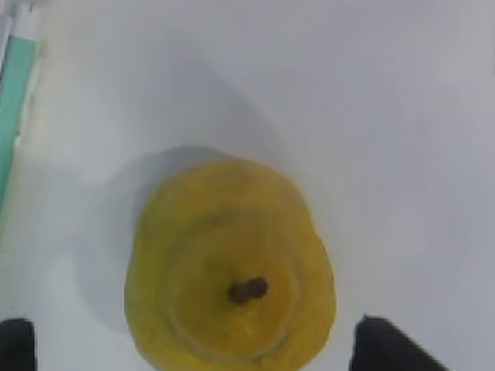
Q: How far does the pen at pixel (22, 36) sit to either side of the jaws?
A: It's 5.4 cm left.
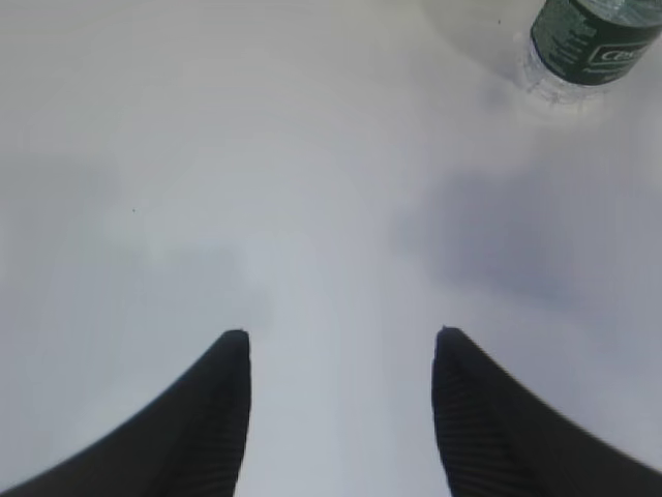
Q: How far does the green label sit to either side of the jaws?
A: It's 12.7 cm right.
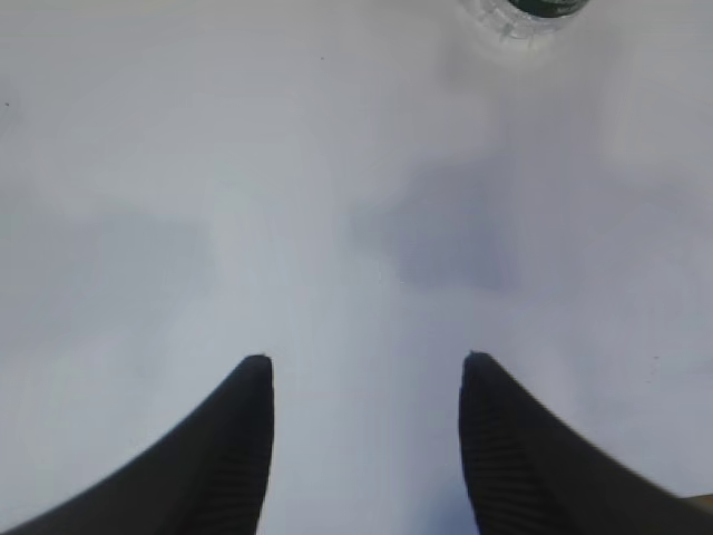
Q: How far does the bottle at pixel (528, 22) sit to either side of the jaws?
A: It's 8.6 cm right.
